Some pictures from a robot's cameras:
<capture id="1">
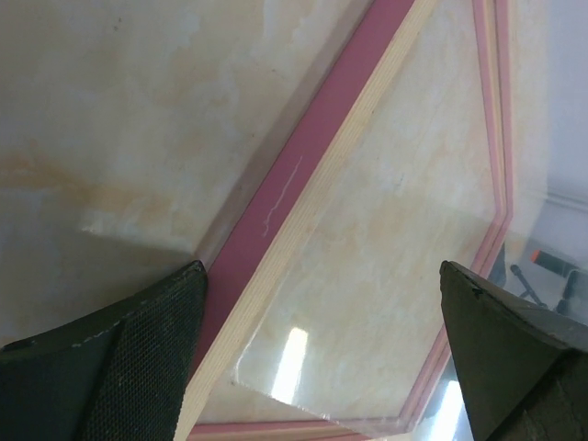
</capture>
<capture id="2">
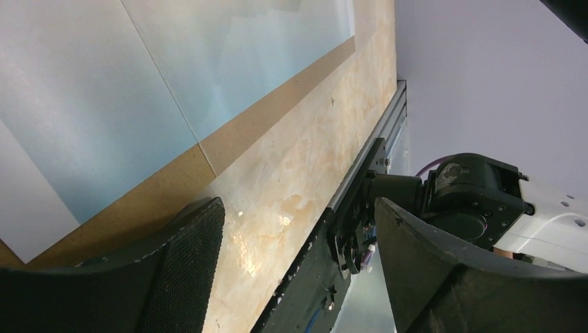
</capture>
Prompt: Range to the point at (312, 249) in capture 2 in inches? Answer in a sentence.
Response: The distance between the camera and the point at (312, 249) in capture 2 comes out to 10.0 inches.

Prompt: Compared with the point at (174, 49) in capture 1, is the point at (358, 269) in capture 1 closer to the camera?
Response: no

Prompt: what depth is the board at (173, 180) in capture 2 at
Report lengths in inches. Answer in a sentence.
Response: Looking through the camera, the board at (173, 180) in capture 2 is about 4.8 inches away.

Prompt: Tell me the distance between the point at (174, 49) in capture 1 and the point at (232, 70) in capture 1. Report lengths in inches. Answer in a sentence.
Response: From the point at (174, 49) in capture 1 to the point at (232, 70) in capture 1 it is 0.9 inches.

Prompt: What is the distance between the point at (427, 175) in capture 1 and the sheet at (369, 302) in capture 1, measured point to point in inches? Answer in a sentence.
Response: The direct distance between the point at (427, 175) in capture 1 and the sheet at (369, 302) in capture 1 works out to 4.1 inches.

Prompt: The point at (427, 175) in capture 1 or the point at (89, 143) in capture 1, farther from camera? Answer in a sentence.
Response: Of the point at (427, 175) in capture 1 and the point at (89, 143) in capture 1, the one sitting further away is the point at (427, 175) in capture 1.

